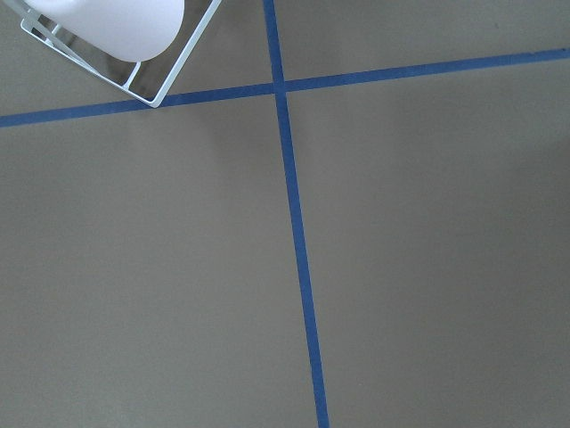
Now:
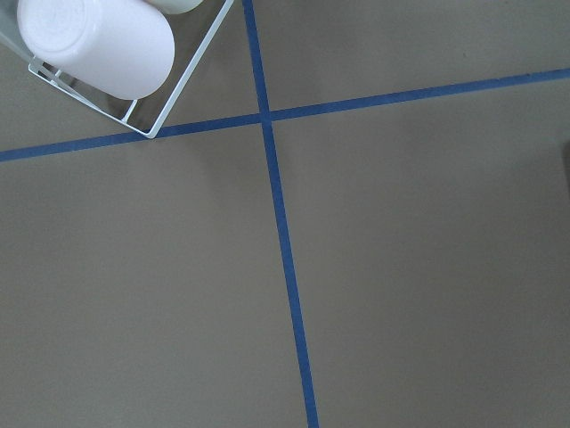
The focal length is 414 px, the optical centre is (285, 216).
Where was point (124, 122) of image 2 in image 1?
[125, 88]
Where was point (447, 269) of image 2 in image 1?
[468, 256]
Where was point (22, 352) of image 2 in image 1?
[16, 333]
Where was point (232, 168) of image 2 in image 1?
[242, 142]
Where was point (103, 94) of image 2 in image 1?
[104, 54]
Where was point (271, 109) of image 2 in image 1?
[285, 78]
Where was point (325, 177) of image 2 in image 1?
[342, 155]
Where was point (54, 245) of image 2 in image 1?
[50, 221]
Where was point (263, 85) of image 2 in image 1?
[277, 51]
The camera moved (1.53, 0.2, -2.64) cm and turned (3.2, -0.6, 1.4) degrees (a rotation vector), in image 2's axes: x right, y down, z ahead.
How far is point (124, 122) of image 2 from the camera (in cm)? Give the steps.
Match in image 1: (125, 88)
Lens distortion: small
With the camera's turn undone = (125, 88) rotated by (-3.2, 0.6, -1.4) degrees = (130, 117)
Disparity in x = 130 - 124 = 6 px, too small to triangulate
Estimated depth: about 38.9 cm
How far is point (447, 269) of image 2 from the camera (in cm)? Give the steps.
Match in image 1: (468, 256)
Lens distortion: small
With the camera's turn undone = (468, 256) rotated by (-3.2, 0.6, -1.4) degrees = (476, 275)
Disparity in x = 476 - 447 = 29 px
Pixels from centre = 476 - 285 = 191 px
Depth = (focal length * move right - pixels from centre * move ahead) / disparity = (414 * 1.53 - 191 * (-2.64)) / 29 = (633.42 - (-504.24)) / 29 = 1137.66 / 29 = 39.2 cm
